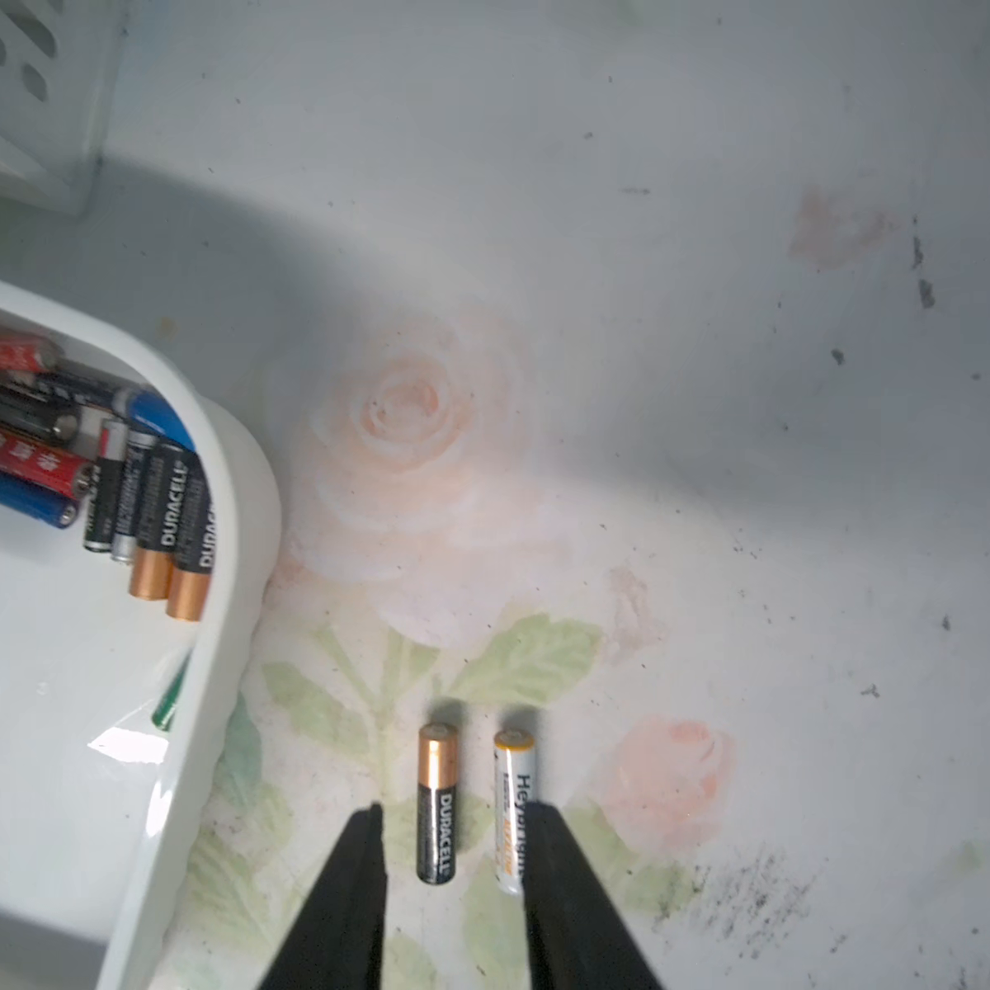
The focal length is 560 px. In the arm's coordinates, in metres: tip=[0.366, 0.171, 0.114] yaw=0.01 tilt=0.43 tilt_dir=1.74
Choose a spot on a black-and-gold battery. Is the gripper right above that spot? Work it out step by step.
Black-and-gold battery: at (440, 737)
Spot straight below the gripper: (459, 650)
Gap right in the picture ≈ -0.006 m
Gap up in the picture ≈ -0.025 m
Picture right, in the arm's axes = (cos(yaw), sin(yaw)) = (cos(0.01), sin(0.01)) = (1.000, 0.010)
Picture up, in the arm's axes = (-sin(yaw), cos(yaw)) = (-0.010, 1.000)
Move = gap right × picture right + gap up × picture up = -0.006 × (1.000, 0.010) + (-0.025) × (-0.010, 1.000) = (-0.006, -0.025) m
New position = tip + move = (0.366, 0.171) + (-0.006, -0.025) = (0.360, 0.146) m
Length of the move = √((-0.006)² + (-0.025)²) = 0.026 m
Lined up (within 0.02 m)? 0.026 ≥ 0.02, so no
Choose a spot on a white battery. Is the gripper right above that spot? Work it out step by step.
White battery: at (511, 744)
Spot straight below the gripper: (459, 650)
Gap right in the picture ≈ 0.018 m
Gap up in the picture ≈ -0.027 m
Picture right, in the arm's axes = (cos(yaw), sin(yaw)) = (cos(0.01), sin(0.01)) = (1.000, 0.010)
Picture up, in the arm's axes = (-sin(yaw), cos(yaw)) = (-0.010, 1.000)
Move = gap right × picture right + gap up × picture up = 0.018 × (1.000, 0.010) + (-0.027) × (-0.010, 1.000) = (0.018, -0.027) m
New position = tip + move = (0.366, 0.171) + (0.018, -0.027) = (0.384, 0.144) m
Length of the move = √(0.018² + (-0.027)²) = 0.032 m
Lined up (within 0.02 m)? 0.032 ≥ 0.02, so no
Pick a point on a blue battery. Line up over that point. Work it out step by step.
Blue battery: at (22, 497)
Spot straight below the gripper: (459, 650)
Gap right in the picture ≈ -0.150 m
Gap up in the picture ≈ 0.048 m
Picture right, in the arm's axes = (cos(yaw), sin(yaw)) = (cos(0.01), sin(0.01)) = (1.000, 0.010)
Picture up, in the arm's axes = (-sin(yaw), cos(yaw)) = (-0.010, 1.000)
Move = gap right × picture right + gap up × picture up = -0.150 × (1.000, 0.010) + 0.048 × (-0.010, 1.000) = (-0.150, 0.046) m
New position = tip + move = (0.366, 0.171) + (-0.150, 0.046) = (0.216, 0.217) m
Length of the move = √((-0.150)² + 0.046²) = 0.157 m
Lined up before moving (within 0.02 m)? 0.157 ≥ 0.02, so no
